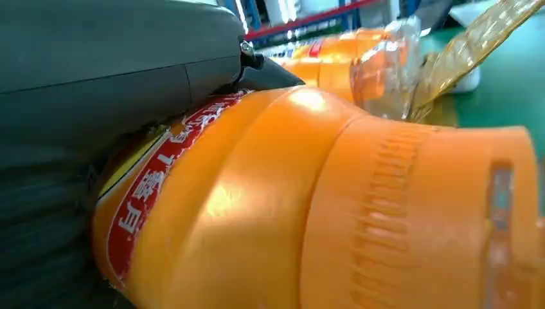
What's the distance to the spot at pixel (464, 96) from the camera position? 24.0 centimeters
What's the distance to the spot at pixel (475, 92) from the camera position? 24.0 centimeters
Give the 3D distance separating the spot at pixel (464, 96) and the spot at pixel (475, 92). 1.1 centimeters
